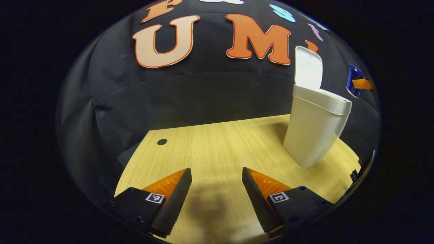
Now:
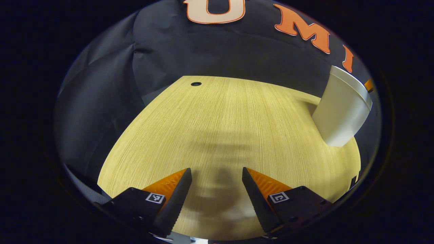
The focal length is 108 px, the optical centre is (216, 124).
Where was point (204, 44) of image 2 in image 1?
[160, 95]
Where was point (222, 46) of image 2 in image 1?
[176, 94]
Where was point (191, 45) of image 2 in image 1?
[150, 98]
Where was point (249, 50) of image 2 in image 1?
[200, 93]
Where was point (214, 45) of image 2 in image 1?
[169, 95]
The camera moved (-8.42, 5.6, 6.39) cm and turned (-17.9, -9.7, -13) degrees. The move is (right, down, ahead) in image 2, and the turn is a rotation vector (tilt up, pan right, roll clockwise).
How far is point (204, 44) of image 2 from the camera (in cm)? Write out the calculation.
Same point in image 1: (160, 95)
Lens distortion: too large to triangulate
Depth by eye ≈ 35.9 cm
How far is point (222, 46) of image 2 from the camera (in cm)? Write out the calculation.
Same point in image 1: (176, 94)
Lens distortion: too large to triangulate
Depth by eye ≈ 35.9 cm
